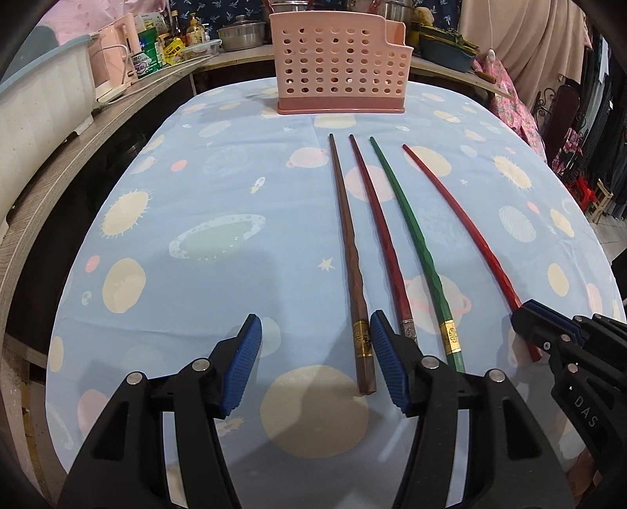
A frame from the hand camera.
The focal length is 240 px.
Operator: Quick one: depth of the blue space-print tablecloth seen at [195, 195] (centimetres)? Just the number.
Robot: 19.2
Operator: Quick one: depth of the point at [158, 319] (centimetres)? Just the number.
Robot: 12.9
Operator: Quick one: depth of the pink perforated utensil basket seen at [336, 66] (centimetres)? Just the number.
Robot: 23.3
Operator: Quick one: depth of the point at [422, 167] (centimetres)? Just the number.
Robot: 20.9
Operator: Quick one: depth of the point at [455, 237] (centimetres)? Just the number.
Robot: 16.3
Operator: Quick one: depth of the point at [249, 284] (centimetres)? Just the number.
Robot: 14.4
